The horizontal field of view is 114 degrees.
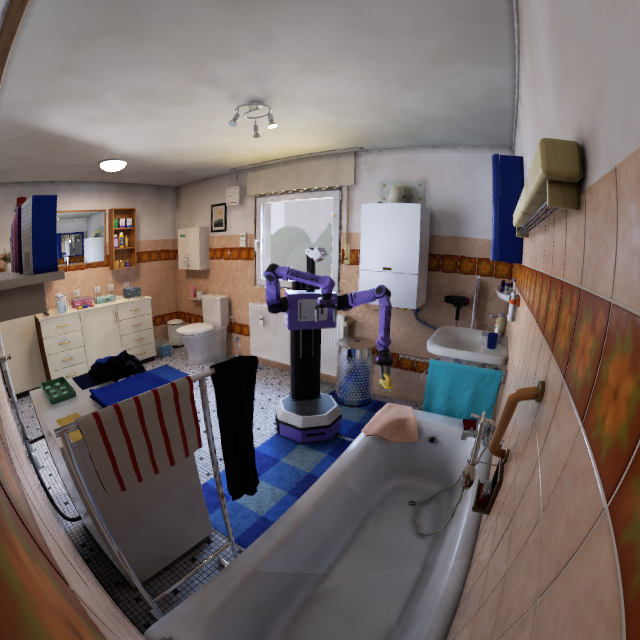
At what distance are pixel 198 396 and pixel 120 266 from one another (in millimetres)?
2099

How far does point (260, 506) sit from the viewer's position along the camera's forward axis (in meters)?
1.620

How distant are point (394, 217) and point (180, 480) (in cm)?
220.5

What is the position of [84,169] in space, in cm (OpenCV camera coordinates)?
(-246.5, -157.5, 248.7)

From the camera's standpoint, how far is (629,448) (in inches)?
6.25

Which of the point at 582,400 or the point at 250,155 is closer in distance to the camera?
the point at 582,400

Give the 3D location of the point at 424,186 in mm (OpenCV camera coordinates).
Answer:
(887, -1133, 2481)

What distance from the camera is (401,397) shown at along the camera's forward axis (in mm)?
2986

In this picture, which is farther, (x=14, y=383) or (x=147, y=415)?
(x=14, y=383)

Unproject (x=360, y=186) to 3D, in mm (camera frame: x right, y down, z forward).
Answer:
(374, -1233, 2792)

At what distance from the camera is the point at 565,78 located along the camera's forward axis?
13.42 inches

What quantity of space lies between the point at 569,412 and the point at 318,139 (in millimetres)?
2671

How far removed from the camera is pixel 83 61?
2.703 feet

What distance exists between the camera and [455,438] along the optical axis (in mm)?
1567

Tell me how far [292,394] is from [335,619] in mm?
1722

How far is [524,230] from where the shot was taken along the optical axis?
1010 mm

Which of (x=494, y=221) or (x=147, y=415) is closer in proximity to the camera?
(x=147, y=415)

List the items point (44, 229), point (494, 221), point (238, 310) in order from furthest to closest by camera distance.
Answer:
1. point (238, 310)
2. point (494, 221)
3. point (44, 229)

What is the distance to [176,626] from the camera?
520 millimetres

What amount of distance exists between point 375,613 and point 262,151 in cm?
341.9

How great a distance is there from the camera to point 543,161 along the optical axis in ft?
1.232

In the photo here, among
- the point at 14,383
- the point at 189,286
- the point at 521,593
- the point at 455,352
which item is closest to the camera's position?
the point at 521,593

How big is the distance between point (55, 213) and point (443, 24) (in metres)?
1.409
